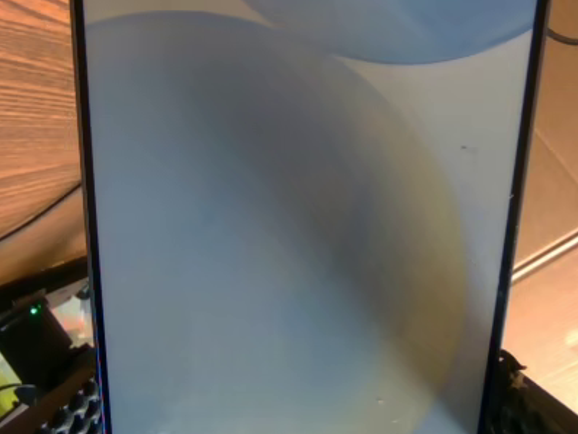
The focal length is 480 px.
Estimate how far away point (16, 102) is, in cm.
25.3
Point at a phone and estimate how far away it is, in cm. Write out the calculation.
Location: (307, 92)
Opposite edges: (88, 225), (516, 225)
Apparent size = 516 - 88 = 428 px
Real size ≈ 7.3 cm
Distance = focal length · real size / apparent size = 480 · 7.3 / 428 = 8.2 cm
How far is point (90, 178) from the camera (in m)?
0.079
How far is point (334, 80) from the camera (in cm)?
7.5
